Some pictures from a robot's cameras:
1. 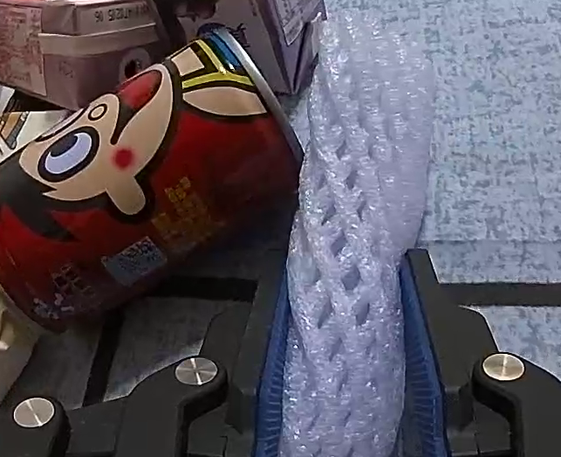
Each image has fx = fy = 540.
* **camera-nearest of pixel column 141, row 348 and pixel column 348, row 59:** pixel column 348, row 59
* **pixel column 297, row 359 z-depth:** 10.1 centimeters
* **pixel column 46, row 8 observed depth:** 16.0 centimeters
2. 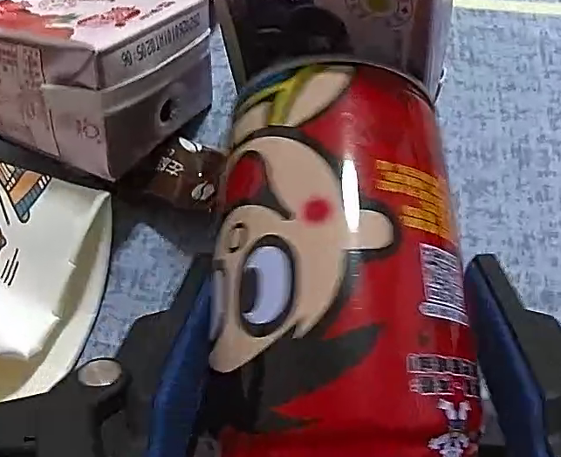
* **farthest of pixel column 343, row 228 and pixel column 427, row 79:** pixel column 427, row 79
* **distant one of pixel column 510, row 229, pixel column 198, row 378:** pixel column 510, row 229
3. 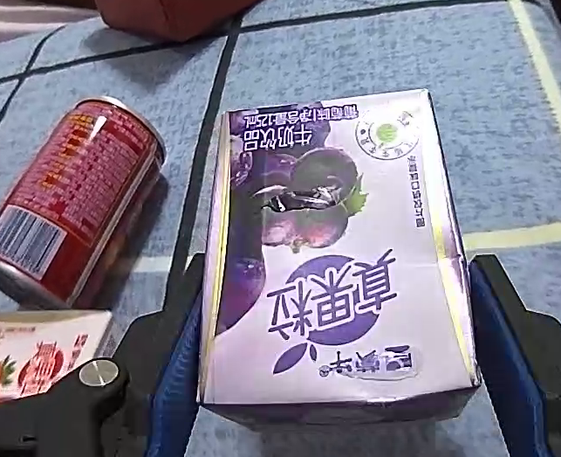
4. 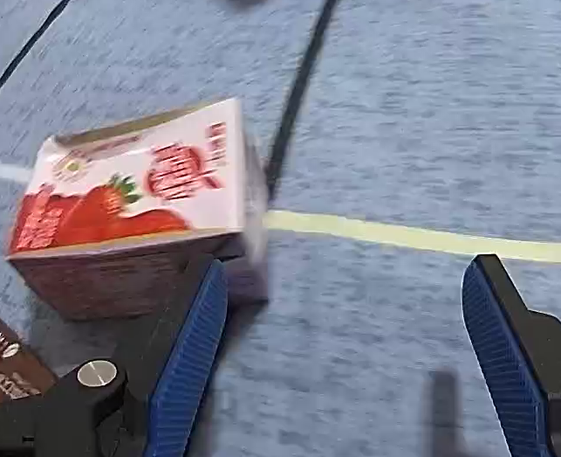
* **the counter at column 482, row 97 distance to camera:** 18.2 centimeters
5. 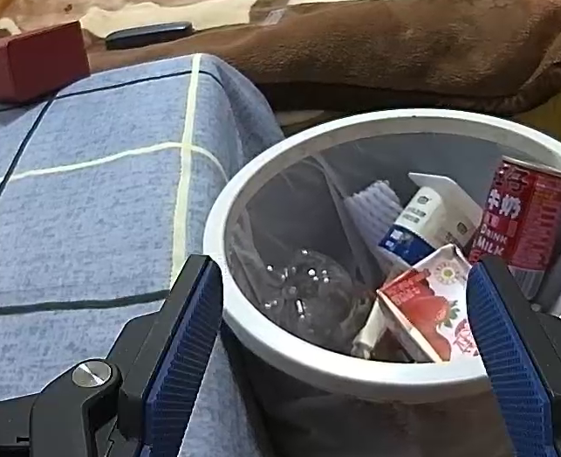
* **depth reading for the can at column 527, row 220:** 28.5 centimeters
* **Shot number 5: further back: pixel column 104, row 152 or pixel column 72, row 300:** pixel column 104, row 152
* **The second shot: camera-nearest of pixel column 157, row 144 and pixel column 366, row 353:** pixel column 366, row 353
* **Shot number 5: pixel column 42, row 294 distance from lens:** 28.4 centimeters
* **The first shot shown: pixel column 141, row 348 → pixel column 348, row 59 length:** 9.5 centimeters
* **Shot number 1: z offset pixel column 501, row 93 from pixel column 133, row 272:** 3.1 centimeters
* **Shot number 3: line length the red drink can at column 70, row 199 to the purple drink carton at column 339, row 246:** 12.1 centimeters
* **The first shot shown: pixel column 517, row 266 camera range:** 13.0 centimeters
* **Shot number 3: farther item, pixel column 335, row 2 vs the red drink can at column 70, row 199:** pixel column 335, row 2
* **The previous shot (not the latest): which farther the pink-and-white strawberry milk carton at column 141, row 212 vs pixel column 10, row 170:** pixel column 10, row 170
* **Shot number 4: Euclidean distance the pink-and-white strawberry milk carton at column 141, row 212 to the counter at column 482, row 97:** 12.6 centimeters
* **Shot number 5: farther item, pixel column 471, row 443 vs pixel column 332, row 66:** pixel column 332, row 66
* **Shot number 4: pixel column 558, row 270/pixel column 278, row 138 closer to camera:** pixel column 558, row 270
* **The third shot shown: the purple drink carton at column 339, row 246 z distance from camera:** 10.2 centimeters
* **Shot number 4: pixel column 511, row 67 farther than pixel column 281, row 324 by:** 3.6 centimeters
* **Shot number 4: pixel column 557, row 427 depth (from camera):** 6.8 centimeters
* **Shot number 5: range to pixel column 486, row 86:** 66.8 centimeters
